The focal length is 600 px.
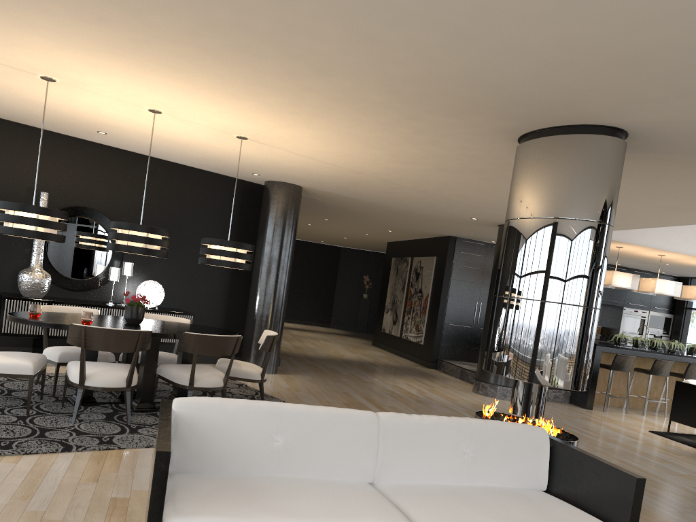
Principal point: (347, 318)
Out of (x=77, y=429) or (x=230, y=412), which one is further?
(x=77, y=429)

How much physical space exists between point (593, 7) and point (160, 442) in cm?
253

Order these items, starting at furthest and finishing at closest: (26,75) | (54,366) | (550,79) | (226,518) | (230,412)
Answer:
(54,366) → (26,75) → (550,79) → (230,412) → (226,518)

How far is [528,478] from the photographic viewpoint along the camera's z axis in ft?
10.1

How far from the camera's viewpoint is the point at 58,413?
4.95 metres

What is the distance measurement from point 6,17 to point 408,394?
6.44 metres

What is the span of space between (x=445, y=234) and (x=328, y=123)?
7.38m

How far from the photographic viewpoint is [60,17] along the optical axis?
3584 millimetres

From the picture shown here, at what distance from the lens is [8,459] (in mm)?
3800

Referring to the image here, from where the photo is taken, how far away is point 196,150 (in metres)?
7.08

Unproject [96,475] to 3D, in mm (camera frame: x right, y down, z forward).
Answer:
(-1573, 980, 3747)

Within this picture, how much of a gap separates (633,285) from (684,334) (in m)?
4.64

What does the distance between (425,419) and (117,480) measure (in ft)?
6.61

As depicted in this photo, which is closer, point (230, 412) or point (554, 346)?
point (230, 412)

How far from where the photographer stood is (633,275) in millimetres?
10044

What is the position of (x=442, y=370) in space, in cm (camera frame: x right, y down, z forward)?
(189, 105, 1204)

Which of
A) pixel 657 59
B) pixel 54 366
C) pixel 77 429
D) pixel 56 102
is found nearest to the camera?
pixel 657 59

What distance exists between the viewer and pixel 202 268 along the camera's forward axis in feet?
28.0

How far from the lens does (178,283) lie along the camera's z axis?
8.35 metres

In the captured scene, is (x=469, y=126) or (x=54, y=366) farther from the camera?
(x=54, y=366)

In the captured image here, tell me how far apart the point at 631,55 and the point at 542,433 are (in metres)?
1.97

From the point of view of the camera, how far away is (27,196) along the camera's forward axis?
707 centimetres

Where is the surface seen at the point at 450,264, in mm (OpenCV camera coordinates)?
(2075, -1104, 12173)
